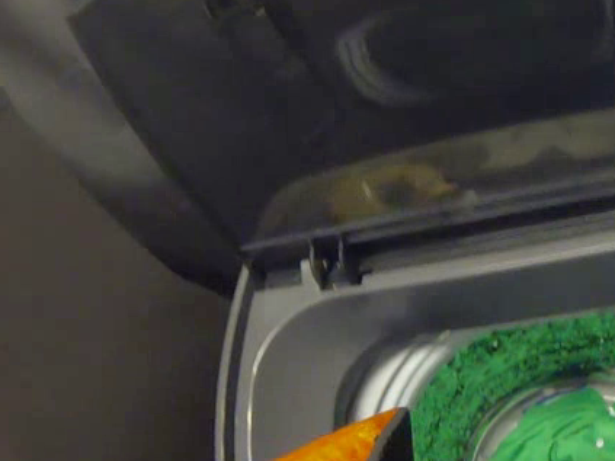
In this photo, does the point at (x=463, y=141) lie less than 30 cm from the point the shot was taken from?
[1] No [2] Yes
[2]
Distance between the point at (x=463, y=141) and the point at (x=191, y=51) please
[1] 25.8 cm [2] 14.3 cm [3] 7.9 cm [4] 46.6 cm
[2]
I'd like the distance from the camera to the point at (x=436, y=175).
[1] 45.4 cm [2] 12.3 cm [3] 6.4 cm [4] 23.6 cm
[4]
